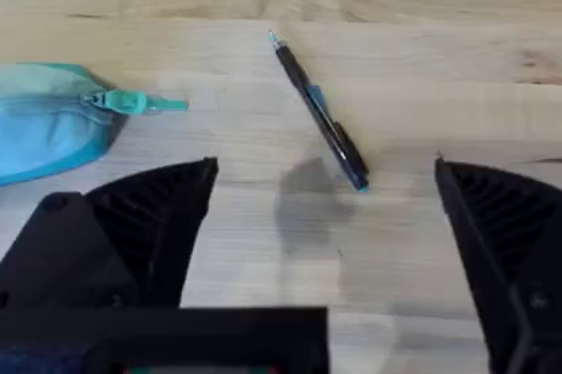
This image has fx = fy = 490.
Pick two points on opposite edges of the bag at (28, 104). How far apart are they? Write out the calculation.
Physical span ≈ 8.4 cm
Opposite edges: (21, 64), (41, 175)
Span in the image = √((41 − 21)² + (175 − 64)²) = 113 px
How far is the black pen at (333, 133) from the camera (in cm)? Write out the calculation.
Physical span ≈ 14.3 cm
Opposite edges: (275, 35), (367, 189)
Span in the image = √((367 − 275)² + (189 − 35)²) = 179 px
Depth = focal length × physical span / span in the image = 490 × 14.3 / 179 = 39.1 cm
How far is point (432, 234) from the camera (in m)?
0.372
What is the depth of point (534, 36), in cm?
38.2
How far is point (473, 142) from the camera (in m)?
0.377
